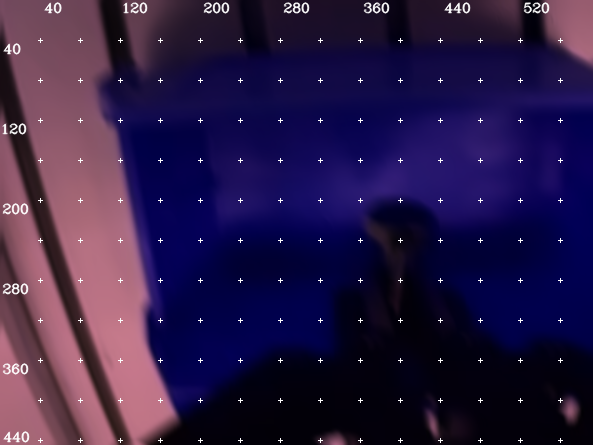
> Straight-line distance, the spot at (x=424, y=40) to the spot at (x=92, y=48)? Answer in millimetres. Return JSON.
{"result_mm": 120}
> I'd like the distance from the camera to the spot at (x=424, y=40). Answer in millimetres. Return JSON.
{"result_mm": 214}
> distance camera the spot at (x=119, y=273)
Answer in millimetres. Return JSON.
{"result_mm": 258}
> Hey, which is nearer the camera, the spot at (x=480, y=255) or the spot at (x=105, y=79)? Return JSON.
{"result": "spot at (x=105, y=79)"}
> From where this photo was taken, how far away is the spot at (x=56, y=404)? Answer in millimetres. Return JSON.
{"result_mm": 288}
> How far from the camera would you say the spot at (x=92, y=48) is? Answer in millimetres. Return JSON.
{"result_mm": 217}
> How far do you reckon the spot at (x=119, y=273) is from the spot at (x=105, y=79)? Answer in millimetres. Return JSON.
{"result_mm": 98}
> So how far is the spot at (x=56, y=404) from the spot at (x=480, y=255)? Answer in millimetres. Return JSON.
{"result_mm": 212}
